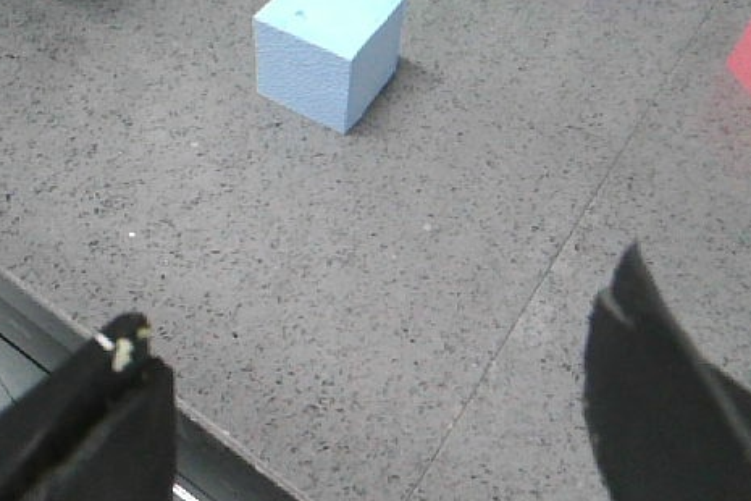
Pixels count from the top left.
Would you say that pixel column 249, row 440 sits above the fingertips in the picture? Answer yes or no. No.
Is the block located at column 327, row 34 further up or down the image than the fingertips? Up.
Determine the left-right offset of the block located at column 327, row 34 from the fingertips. 2.1 cm to the left.
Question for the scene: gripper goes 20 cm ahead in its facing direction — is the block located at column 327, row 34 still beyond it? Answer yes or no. Yes.
